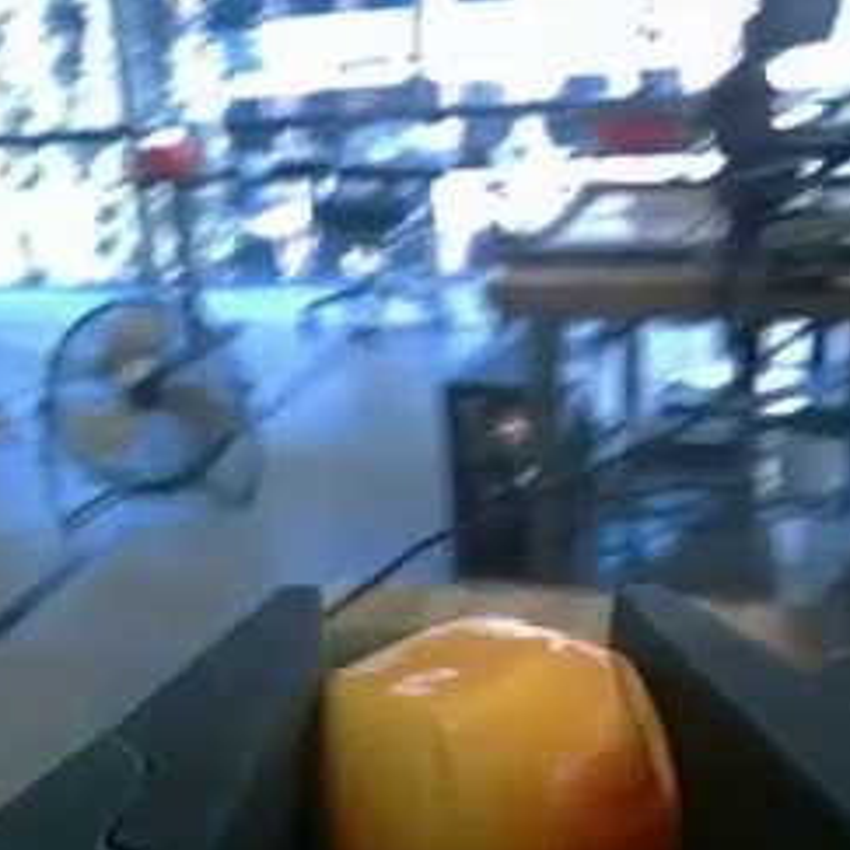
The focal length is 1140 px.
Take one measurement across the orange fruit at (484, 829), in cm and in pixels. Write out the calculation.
Physical size ≈ 2.8 cm
Edge pixels: (321, 826), (681, 834)
Apparent size = √((681 - 321)² + (834 - 826)²) = 360 px
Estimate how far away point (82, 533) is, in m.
3.064
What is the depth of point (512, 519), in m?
2.413
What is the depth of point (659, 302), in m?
1.744
